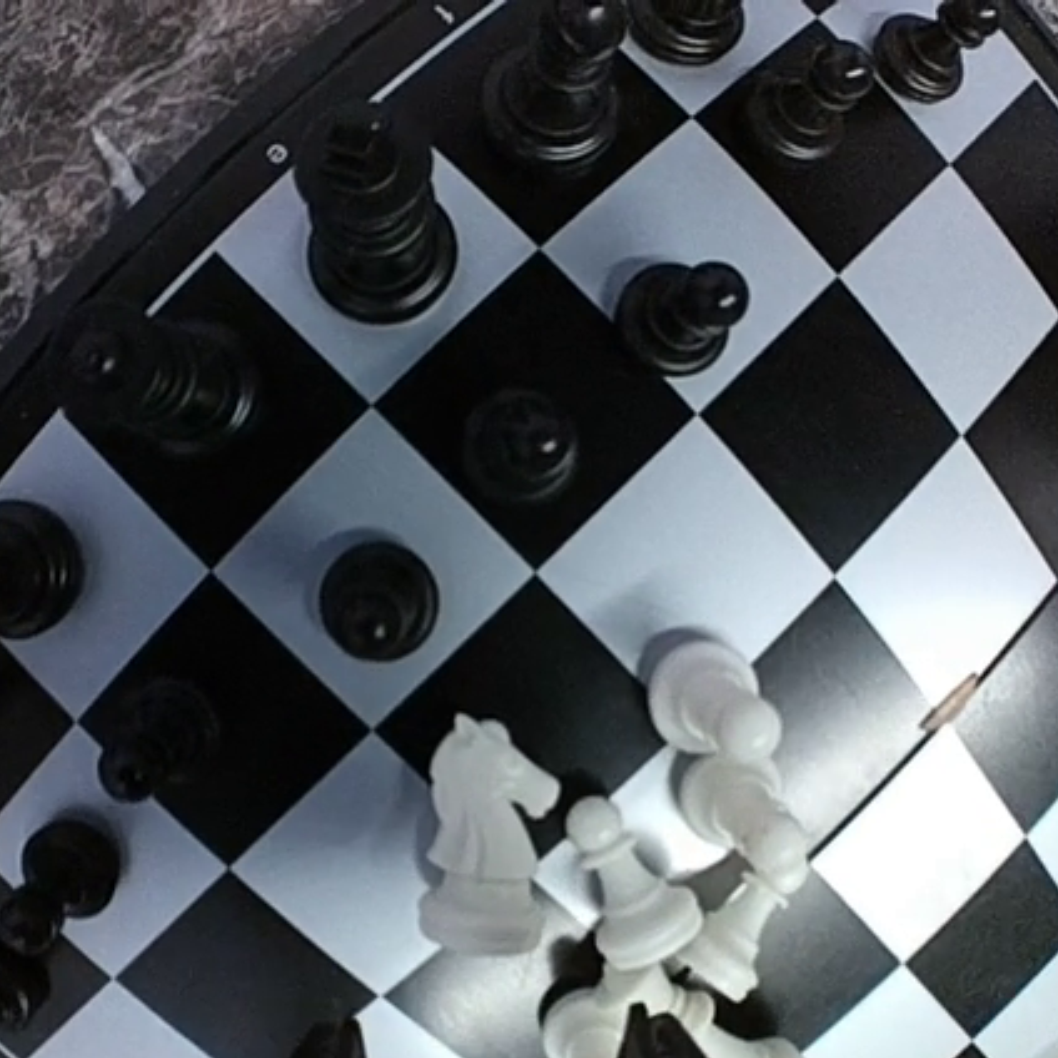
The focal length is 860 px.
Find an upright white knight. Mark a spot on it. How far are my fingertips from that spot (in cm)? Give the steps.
Where the fingertips would meet: pixel (495, 1056), depth: about 9.2 cm
Upright white knight: pixel (492, 839), depth: about 11.1 cm
Forward = object depth - fingertip depth = 11.1 - 9.2 = 1.9 cm
Right of the fingertips: about 0.0 cm
Down from the fingertips: about -2.3 cm
Distance = sqrt(forward^2 + right^2 + down^2) = sqrt(1.9^2 + 0.0^2 + (-2.3)^2) = 3.0 cm
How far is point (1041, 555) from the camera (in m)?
0.120
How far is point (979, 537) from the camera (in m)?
0.119
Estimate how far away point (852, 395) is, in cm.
11.5
